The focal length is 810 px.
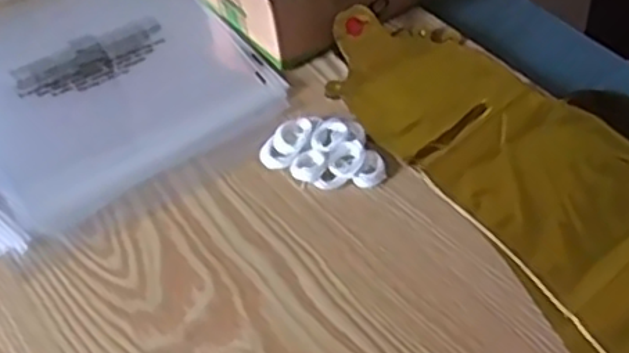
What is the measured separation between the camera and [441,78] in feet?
2.072

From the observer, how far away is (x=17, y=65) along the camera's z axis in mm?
670

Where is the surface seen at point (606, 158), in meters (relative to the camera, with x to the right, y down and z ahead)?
(0.214, -0.012, 0.571)

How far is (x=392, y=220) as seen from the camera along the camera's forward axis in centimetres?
54.6

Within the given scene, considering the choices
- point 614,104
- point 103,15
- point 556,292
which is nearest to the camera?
point 556,292

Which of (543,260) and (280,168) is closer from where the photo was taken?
(543,260)

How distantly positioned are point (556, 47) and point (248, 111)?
10.82 inches

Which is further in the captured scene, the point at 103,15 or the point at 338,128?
the point at 103,15

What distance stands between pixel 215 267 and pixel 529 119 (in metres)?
0.253

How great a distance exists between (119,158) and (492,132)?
0.270 meters

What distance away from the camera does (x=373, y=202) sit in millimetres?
558

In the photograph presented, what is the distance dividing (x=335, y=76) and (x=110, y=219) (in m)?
0.195

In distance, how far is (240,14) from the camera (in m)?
0.656

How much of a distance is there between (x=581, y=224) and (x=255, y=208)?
0.221 m

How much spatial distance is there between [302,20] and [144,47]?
0.139 metres

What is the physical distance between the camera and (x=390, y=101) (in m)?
0.623

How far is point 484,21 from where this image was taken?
2.330 feet

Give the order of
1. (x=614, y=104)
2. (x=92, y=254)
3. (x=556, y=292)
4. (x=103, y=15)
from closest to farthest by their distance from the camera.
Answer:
(x=556, y=292), (x=92, y=254), (x=614, y=104), (x=103, y=15)

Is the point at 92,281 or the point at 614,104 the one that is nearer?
the point at 92,281

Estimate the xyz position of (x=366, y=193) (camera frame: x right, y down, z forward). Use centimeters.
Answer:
(3.6, 1.1, 56.4)

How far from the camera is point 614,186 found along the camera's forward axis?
1.818ft

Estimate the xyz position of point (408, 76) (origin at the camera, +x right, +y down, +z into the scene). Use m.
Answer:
(0.073, -0.079, 0.630)

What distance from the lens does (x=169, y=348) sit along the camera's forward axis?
0.504m
